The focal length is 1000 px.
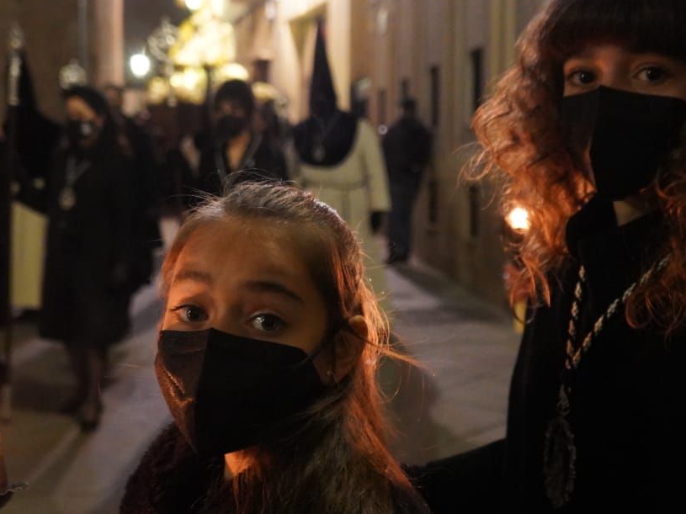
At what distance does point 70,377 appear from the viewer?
7.23 meters

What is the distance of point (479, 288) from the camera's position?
10671 millimetres

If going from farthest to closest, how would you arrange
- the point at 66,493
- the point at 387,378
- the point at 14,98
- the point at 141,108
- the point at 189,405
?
the point at 141,108 → the point at 14,98 → the point at 66,493 → the point at 387,378 → the point at 189,405

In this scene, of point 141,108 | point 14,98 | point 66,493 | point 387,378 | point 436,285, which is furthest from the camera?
point 141,108

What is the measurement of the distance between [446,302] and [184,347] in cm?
906

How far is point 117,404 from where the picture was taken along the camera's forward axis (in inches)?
253

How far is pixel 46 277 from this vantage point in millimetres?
6152

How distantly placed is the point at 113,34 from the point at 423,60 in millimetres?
5489

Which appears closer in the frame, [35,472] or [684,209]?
[684,209]

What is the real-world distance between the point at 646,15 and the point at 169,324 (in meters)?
0.85

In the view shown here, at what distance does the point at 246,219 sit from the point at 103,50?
1452 centimetres

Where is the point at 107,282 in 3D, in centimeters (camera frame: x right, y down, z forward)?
(-142, 15, 607)

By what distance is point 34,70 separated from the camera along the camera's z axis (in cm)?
1210

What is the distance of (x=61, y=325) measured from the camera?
617 centimetres

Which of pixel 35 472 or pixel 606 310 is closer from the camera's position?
pixel 606 310

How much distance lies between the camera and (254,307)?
137cm

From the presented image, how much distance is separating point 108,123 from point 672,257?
5.21m

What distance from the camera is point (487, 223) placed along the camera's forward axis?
10203 mm

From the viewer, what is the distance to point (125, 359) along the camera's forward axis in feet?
26.1

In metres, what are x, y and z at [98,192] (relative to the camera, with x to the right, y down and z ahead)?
(-1.48, -0.39, 6.07)

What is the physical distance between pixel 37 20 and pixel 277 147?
19.9 ft

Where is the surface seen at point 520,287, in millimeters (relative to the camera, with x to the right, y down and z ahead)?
(326, 55, 1821)

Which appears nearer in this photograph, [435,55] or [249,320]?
[249,320]
